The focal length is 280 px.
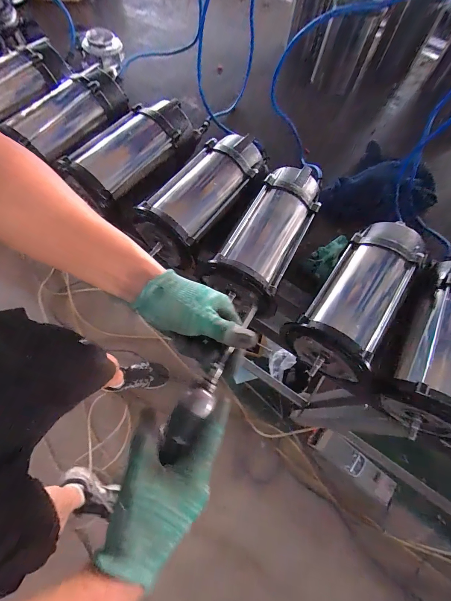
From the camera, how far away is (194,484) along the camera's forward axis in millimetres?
269

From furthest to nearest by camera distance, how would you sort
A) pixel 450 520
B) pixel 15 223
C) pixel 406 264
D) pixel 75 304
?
pixel 75 304 → pixel 450 520 → pixel 406 264 → pixel 15 223

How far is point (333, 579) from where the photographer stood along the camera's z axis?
39.71 inches

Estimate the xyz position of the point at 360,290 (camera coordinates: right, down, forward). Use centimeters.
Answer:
(21.3, -1.5, 43.9)

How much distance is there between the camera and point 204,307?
307mm

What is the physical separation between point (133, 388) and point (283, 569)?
35.34 inches

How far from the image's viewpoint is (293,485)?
1115mm

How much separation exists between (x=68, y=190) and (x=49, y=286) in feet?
4.213

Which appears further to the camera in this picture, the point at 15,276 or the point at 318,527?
the point at 15,276

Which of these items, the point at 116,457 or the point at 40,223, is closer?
the point at 40,223

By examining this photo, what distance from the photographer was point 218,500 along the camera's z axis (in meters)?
1.154

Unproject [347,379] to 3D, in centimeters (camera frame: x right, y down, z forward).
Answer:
(18.0, 11.7, 41.0)

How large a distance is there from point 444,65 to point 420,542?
60.55 inches

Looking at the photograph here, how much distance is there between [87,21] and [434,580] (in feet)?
7.544

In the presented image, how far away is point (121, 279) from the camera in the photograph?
320mm

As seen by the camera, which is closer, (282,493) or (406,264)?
(406,264)

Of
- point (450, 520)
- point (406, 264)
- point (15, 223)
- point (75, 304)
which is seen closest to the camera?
point (15, 223)

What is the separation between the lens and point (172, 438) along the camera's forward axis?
0.303m

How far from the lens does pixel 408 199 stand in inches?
23.16

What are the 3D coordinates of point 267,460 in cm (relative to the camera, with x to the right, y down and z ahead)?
(17.5, 66.6, 115.5)

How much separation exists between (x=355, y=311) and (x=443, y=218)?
0.499 meters

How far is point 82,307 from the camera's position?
1309 millimetres

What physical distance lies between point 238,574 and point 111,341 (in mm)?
1073
